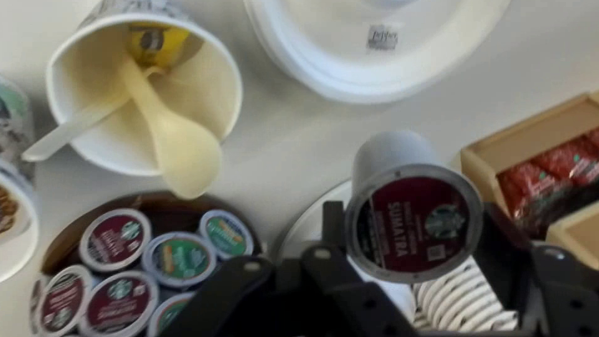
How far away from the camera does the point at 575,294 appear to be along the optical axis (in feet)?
0.314

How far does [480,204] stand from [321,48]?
0.228m

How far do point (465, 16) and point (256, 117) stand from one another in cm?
19.3

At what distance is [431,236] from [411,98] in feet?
0.909

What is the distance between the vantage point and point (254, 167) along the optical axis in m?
0.402

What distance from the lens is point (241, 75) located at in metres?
0.350

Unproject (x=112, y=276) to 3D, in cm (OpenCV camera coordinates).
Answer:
(-12.8, 7.4, 32.0)

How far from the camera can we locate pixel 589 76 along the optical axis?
1.551 ft

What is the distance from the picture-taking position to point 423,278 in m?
0.166

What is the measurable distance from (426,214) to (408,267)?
23 millimetres

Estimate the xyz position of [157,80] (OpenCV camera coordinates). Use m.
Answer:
(-0.088, -0.055, 0.293)

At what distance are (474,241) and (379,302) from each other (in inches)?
3.02

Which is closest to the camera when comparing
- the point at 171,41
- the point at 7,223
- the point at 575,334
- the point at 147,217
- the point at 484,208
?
the point at 575,334

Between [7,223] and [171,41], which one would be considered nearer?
[7,223]

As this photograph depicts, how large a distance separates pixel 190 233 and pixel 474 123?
299 mm

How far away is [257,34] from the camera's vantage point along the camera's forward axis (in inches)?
12.60

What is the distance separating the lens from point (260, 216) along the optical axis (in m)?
0.436

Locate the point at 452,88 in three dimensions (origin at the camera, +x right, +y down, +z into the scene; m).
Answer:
(0.144, -0.076, 0.424)

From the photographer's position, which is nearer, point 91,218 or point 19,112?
point 19,112

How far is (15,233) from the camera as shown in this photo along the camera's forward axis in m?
0.257

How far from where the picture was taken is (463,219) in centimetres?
15.5

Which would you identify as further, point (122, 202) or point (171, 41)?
point (122, 202)

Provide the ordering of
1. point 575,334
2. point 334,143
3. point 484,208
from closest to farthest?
point 575,334, point 484,208, point 334,143
